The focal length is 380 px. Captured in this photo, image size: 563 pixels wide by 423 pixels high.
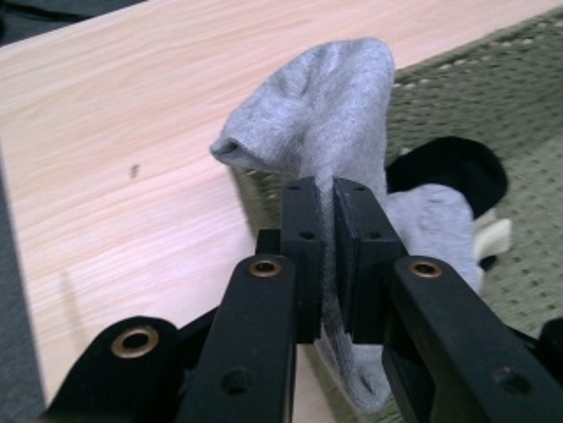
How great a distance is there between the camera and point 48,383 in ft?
0.935

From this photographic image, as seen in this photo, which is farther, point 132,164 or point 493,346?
point 132,164

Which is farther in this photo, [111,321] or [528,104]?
[528,104]

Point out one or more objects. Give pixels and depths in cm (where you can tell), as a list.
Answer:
- grey sock (329,106)
- black sock (454,163): 31.1 cm

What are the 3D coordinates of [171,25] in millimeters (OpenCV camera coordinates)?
(-124, -210, 434)

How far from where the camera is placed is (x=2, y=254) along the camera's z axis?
1003mm

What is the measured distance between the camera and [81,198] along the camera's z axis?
349 millimetres

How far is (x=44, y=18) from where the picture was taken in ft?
4.128

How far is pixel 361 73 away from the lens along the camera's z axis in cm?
13.6

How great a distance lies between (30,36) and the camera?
1.264 metres

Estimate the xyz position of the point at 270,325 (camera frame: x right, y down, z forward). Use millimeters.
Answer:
(-2, 18, 61)

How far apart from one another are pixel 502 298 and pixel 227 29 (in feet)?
1.258

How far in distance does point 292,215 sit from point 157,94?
13.74 inches

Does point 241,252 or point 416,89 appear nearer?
point 416,89

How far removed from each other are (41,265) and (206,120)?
192mm

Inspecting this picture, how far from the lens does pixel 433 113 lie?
0.981 feet

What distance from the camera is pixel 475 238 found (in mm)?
281
